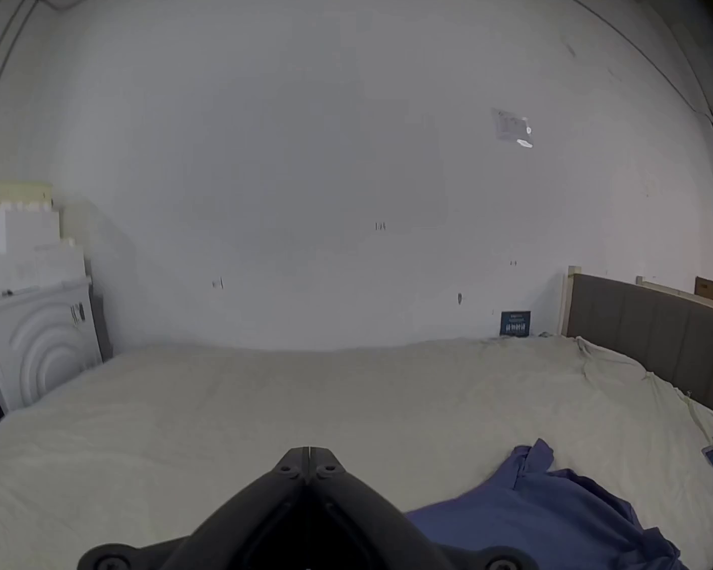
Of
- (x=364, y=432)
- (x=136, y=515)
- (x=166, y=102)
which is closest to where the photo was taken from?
(x=136, y=515)

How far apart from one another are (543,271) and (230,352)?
1.43 metres

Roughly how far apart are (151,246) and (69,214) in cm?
59.7

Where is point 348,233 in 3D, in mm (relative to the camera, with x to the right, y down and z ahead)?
(-26, -197, 1086)

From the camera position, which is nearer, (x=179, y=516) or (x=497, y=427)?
(x=179, y=516)

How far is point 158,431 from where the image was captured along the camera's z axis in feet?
1.44

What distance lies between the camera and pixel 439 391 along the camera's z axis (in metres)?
0.71

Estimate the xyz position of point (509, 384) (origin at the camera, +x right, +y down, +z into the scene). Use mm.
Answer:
(446, 264, 718)

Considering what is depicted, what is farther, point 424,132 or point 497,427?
point 424,132

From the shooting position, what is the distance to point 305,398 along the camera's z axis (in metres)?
0.66

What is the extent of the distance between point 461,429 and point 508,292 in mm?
851

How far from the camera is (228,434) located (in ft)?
1.56

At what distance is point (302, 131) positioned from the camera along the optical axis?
1023 millimetres

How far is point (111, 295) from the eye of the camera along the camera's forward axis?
0.99 metres

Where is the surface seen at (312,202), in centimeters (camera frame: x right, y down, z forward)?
(-16.0, -31.8, 105.8)

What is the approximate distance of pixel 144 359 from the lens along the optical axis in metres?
0.82

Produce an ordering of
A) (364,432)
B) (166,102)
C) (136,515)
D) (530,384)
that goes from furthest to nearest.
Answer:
(166,102)
(530,384)
(364,432)
(136,515)

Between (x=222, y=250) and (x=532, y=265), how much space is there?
135.3cm

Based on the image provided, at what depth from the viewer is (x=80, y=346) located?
0.76 m

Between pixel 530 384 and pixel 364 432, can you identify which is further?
pixel 530 384

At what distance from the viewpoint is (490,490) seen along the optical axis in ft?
1.13

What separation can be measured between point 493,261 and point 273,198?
3.071ft

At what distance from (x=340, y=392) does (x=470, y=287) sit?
751 millimetres
